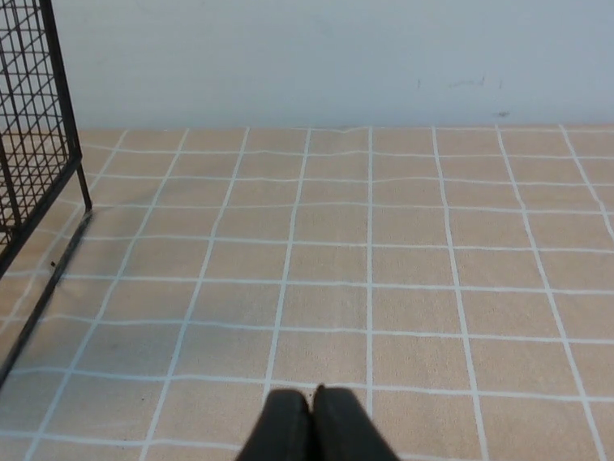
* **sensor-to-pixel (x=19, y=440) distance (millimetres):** 319
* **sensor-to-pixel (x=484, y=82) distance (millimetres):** 605
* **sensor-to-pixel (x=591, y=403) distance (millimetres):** 344
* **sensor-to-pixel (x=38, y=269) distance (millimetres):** 429
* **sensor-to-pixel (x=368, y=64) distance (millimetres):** 597
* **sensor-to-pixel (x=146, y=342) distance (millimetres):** 376
